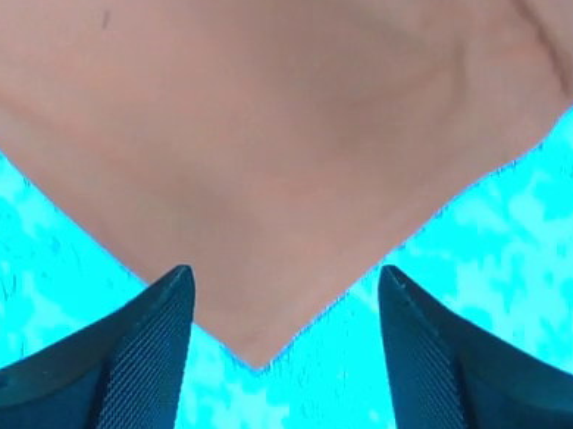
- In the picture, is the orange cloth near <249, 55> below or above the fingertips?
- Above.
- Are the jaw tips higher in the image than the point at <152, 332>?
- Yes.
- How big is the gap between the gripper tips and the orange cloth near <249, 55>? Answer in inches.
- 5.2 in.
